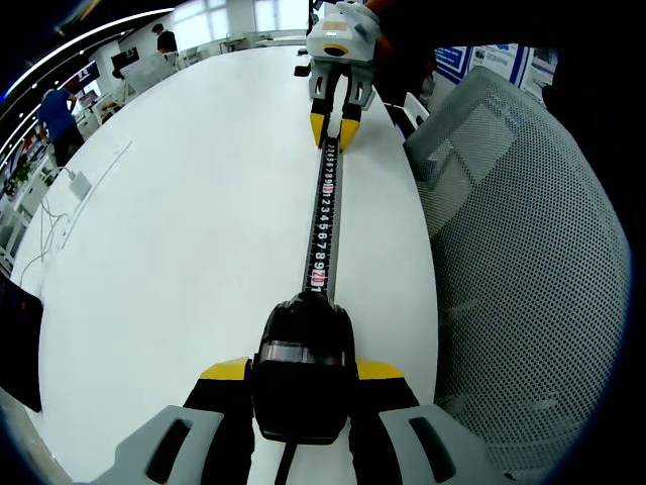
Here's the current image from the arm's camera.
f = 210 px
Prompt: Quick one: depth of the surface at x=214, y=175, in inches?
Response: about 9.5 inches

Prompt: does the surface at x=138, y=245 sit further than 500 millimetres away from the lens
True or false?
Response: false

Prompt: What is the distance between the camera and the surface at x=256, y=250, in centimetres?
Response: about 19.3 centimetres

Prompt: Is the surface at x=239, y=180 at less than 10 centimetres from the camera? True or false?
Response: false

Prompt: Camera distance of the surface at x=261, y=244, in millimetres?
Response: about 196 millimetres

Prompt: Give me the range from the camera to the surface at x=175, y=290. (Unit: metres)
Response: about 0.171 metres

